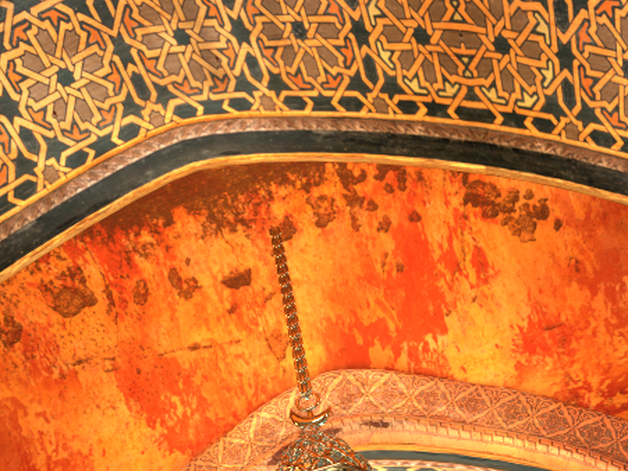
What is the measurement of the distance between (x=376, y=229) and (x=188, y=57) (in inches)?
83.5

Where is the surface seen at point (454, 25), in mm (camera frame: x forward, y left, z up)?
(3491, -404, 606)

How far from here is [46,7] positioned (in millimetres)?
3677

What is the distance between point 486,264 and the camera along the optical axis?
231 inches

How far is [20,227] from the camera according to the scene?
4114mm

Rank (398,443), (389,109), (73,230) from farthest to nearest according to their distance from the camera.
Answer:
(398,443) → (73,230) → (389,109)

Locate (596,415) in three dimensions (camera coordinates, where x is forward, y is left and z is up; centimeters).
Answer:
(554, -137, -86)

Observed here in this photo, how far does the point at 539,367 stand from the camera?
18.9ft

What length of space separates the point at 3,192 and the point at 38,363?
7.18 feet

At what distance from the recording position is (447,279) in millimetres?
5872

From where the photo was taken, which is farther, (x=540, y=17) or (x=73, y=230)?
(x=73, y=230)

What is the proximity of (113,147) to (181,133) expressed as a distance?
0.23 m

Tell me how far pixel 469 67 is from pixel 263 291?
2553 mm

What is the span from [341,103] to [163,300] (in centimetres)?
228

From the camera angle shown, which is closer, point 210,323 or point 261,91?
point 261,91

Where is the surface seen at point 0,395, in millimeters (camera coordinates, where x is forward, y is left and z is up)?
(6045, 1523, -799)

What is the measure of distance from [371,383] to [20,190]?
233 cm

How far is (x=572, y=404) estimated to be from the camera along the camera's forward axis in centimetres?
563

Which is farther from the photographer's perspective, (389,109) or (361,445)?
(361,445)

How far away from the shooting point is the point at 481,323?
19.2ft

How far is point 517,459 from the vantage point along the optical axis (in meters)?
5.54

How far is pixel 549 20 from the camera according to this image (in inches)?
130

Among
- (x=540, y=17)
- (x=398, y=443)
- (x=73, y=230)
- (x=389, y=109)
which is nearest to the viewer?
(x=540, y=17)
